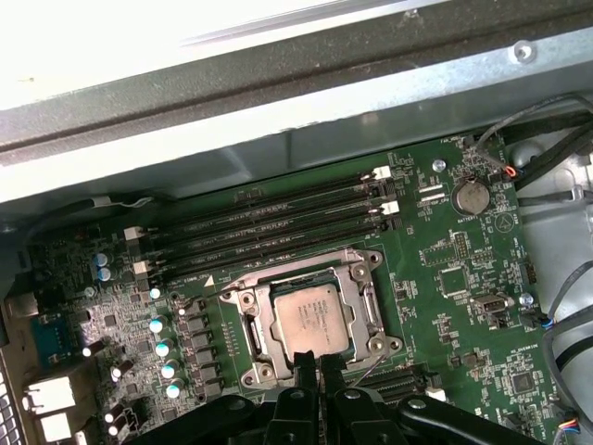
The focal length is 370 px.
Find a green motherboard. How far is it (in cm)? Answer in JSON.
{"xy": [424, 217], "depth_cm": 22.7}
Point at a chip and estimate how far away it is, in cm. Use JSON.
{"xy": [523, 384], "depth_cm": 23.0}
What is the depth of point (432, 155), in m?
0.226
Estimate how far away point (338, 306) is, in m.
0.219
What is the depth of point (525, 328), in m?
0.229
